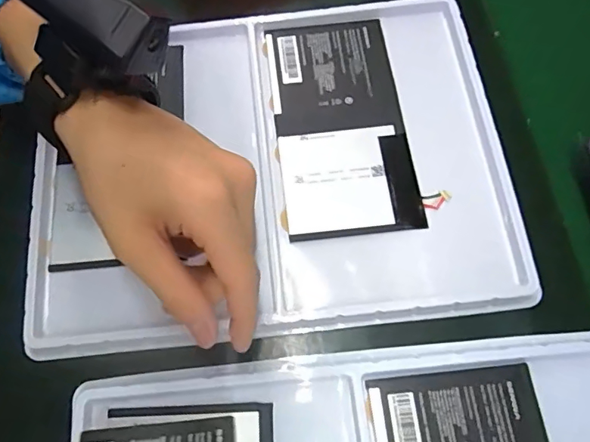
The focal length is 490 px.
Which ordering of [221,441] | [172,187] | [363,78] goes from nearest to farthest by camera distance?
[172,187]
[221,441]
[363,78]

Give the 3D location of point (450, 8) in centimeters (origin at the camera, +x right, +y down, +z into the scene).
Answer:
(12.0, -16.5, 38.2)

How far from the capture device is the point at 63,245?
32.0cm

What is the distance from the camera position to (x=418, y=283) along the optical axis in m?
0.31

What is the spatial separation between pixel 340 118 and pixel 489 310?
6.48 inches

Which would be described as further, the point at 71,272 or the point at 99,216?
the point at 71,272

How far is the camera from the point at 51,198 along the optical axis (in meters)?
0.33

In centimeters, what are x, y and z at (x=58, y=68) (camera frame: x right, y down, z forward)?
(-11.4, -7.3, 23.0)

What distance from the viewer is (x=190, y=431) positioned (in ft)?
0.82

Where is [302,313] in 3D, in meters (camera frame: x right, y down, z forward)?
(0.005, 0.058, 0.301)

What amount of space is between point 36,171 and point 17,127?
4.0 cm

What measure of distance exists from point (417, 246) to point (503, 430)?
0.378 feet

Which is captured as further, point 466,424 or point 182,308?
point 466,424

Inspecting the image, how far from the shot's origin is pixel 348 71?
367 mm

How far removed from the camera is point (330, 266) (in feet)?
1.03

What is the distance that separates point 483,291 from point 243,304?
15.4 cm

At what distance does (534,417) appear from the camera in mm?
273

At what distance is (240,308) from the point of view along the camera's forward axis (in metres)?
0.24

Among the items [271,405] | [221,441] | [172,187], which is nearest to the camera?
[172,187]

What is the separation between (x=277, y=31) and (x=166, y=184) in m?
0.21

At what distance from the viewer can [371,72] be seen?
0.37 m

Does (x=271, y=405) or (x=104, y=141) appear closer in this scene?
(x=104, y=141)

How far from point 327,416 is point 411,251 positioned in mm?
116
